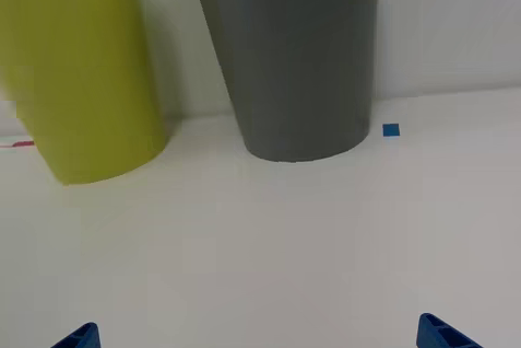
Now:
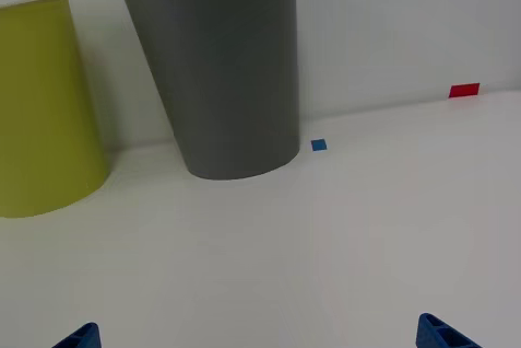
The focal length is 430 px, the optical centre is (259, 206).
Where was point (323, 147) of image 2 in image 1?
[396, 132]
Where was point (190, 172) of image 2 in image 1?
[248, 149]
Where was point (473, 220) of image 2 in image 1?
out of view
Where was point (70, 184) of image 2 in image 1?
[125, 153]
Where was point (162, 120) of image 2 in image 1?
[225, 91]
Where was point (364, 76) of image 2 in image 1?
[453, 51]
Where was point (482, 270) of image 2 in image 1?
out of view
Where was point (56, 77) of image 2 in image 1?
[115, 41]
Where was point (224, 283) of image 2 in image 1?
[264, 281]
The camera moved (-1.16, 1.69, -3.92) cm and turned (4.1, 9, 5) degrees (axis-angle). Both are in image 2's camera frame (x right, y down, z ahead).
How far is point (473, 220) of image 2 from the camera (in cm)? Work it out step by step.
Same point in image 1: out of view, so can't triangulate
Depth ~ 37.6 cm
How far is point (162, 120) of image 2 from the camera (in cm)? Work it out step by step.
Same point in image 1: (225, 91)
Lens distortion: small
With the camera's turn undone = (225, 91) rotated by (-4.1, -9, -5) degrees = (148, 127)
Shift in x = 148 - 162 = -14 px
Pixels from centre = 148 - 259 = -111 px
Depth = (focal length * move right - pixels from centre * move ahead) / shift = (430 * (-1.16) - (-111) * (-3.92)) / (-14) = (-498.8 - 435.12) / (-14) = -933.92 / (-14) = 66.7 cm
